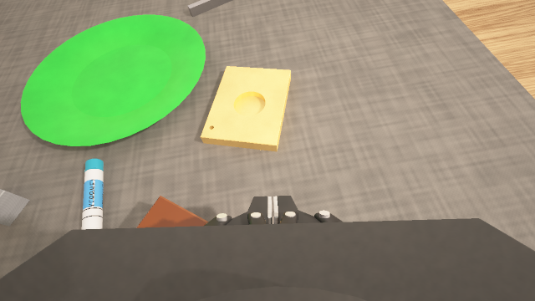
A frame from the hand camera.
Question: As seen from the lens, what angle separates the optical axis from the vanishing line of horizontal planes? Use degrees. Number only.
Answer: 59

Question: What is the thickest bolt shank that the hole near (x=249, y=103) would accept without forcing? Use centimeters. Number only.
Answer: 3.2

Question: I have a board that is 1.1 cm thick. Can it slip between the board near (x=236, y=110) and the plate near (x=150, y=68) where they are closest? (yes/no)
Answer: Yes.

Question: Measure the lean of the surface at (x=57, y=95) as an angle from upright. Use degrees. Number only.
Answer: 70

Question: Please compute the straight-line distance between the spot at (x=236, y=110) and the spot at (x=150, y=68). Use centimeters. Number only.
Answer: 13.3

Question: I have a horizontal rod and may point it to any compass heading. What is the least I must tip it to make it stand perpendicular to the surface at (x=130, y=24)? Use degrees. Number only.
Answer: 75

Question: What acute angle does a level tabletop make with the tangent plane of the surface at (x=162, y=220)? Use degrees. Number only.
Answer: 0

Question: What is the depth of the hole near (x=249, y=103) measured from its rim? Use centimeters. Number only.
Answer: 0.7

